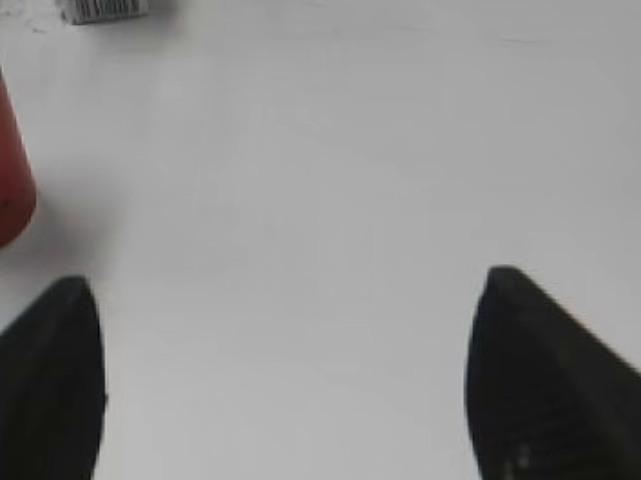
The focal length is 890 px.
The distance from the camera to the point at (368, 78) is 440 mm.
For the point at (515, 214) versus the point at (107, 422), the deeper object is the point at (515, 214).
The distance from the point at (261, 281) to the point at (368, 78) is 129 mm.
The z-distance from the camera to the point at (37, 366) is 94 mm.
